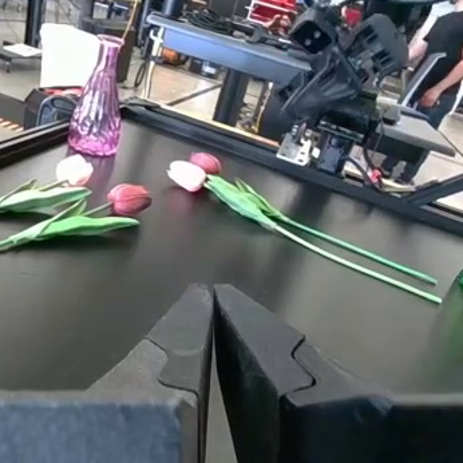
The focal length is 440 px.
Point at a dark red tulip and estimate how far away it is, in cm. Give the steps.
Pixel: (130, 197)
Edge pixels: (113, 204), (147, 192)
Span in pixels = sqrt((147 - 113)^2 + (204 - 192)^2) = 36 px
Actual span: about 3.8 cm
Depth = focal length * actual span / span in pixels = 440 * 3.8 / 36 = 46.4 cm
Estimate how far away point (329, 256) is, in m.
0.48
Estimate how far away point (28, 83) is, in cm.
379.5
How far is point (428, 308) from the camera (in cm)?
43.9
